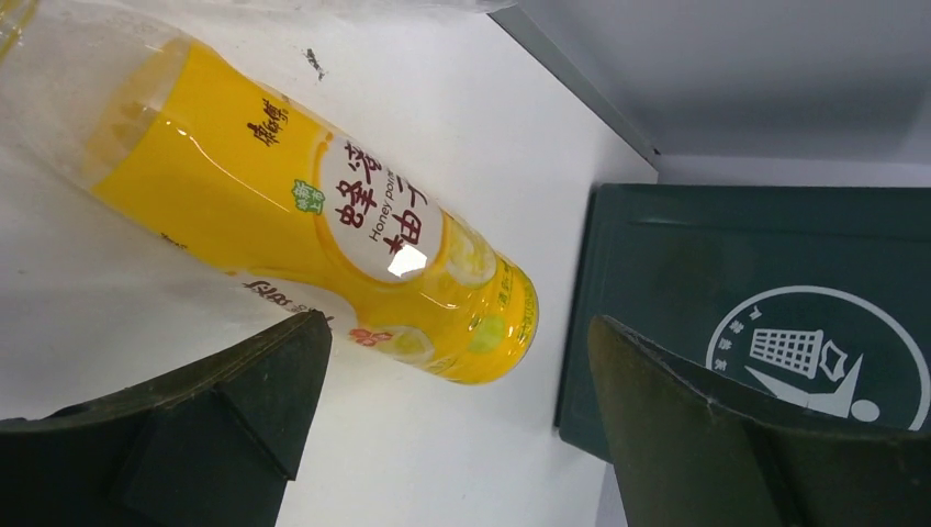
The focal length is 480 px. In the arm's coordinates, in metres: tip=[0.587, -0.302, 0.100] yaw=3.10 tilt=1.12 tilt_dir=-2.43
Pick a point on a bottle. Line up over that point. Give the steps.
Bottle: at (214, 161)
Where the gripper would land: (399, 308)
Error right in the image ≈ -0.053 m
Error up in the image ≈ 0.049 m
Image right, in the arm's axes = (cos(yaw), sin(yaw)) = (cos(3.10), sin(3.10)) = (-0.999, 0.042)
Image up, in the arm's axes = (-sin(yaw), cos(yaw)) = (-0.042, -0.999)
Move = error right * image right + error up * image up = -0.053 * (-0.999, 0.042) + 0.049 * (-0.042, -0.999) = (0.051, -0.051) m
New position = tip + move = (0.587, -0.302) + (0.051, -0.051) = (0.638, -0.353) m
Distance to move = sqrt(0.051^2 + (-0.051)^2) = 0.072 m
Lined up before the move (within 0.02 m)? 0.072 >= 0.02, so no
